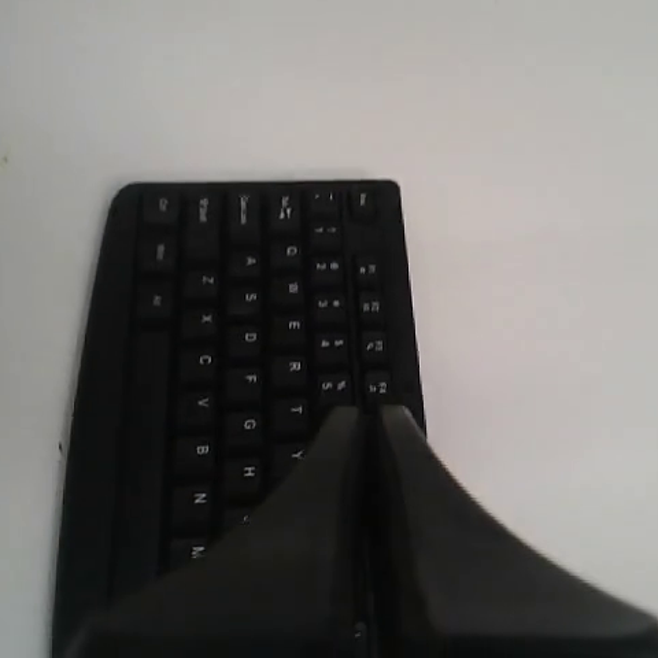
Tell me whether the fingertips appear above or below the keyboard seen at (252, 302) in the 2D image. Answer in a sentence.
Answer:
The fingertips appear below the keyboard seen at (252, 302) in the 2D image.
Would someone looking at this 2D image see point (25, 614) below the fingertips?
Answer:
Yes.
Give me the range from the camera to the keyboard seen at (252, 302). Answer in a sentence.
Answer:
The camera's distance to the keyboard comes out to 30.3 centimeters.
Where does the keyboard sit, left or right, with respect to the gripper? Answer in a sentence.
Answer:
To line up with the keyboard, the gripper must shift left.
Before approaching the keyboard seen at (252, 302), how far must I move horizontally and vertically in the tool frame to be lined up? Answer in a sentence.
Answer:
The alignment correction needed for the keyboard seen at (252, 302) in the end effector's frame is 4.7 centimeters to the left and 3.3 centimeters down.
